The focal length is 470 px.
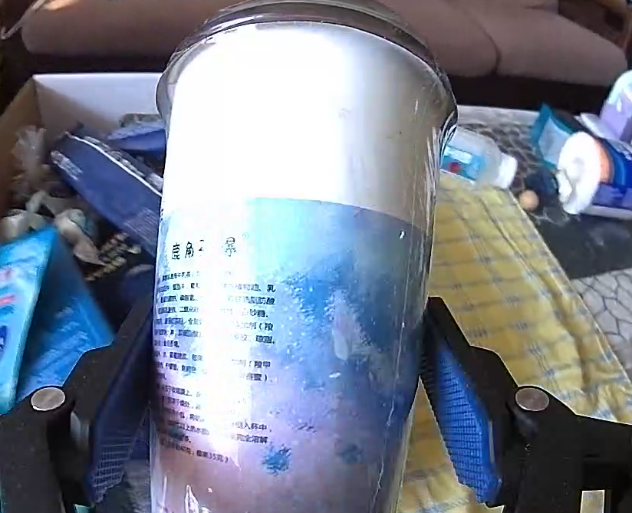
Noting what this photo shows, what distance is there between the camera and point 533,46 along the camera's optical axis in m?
1.190

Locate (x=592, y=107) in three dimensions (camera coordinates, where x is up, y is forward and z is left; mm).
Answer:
(466, 1357, -953)

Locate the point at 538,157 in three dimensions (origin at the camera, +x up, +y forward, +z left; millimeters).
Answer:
(135, 635, -330)

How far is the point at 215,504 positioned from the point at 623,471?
0.250ft

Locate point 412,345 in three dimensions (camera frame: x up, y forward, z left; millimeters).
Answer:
(-19, 100, -21)

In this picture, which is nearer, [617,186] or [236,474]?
[236,474]

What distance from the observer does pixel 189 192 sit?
96 millimetres

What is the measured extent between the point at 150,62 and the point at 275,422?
106.7 cm

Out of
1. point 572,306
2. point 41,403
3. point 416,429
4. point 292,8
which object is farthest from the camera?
point 572,306

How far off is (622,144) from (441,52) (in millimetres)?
717

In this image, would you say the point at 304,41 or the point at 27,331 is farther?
the point at 27,331

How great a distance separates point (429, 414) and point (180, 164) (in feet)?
0.955

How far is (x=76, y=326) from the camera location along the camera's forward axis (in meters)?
0.224

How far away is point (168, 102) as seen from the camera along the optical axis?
11.7 cm

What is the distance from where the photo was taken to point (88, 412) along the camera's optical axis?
74 mm

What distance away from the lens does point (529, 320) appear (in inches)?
16.03

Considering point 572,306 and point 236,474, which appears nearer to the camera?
point 236,474

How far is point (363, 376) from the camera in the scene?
0.089 metres

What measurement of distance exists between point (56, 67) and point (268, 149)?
1136 mm

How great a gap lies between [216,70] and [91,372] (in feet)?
0.229

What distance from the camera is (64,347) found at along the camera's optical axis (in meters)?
0.214

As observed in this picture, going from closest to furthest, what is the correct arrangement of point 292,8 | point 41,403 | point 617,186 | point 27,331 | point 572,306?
point 41,403
point 292,8
point 27,331
point 572,306
point 617,186

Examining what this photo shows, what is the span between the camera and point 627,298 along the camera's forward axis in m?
0.448
